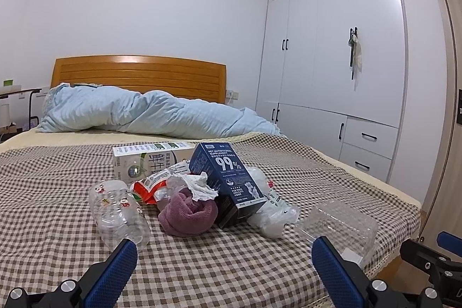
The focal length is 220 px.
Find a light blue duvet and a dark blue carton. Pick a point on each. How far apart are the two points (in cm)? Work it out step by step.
Light blue duvet: at (81, 107), depth ≈ 101.7 cm
Dark blue carton: at (239, 199), depth ≈ 29.6 cm
Gap in the image plane ≈ 96.5 cm
Depth gap = 101.7 − 29.6 = 72.1 cm
Straight-line distance = √(gap in the image plane² + depth gap²) = √(96.5² + 72.1²) = 120.5 cm
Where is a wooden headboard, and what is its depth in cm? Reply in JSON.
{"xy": [184, 78], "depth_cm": 201.2}
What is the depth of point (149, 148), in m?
0.490
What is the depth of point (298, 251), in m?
0.290
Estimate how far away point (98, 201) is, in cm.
22.8
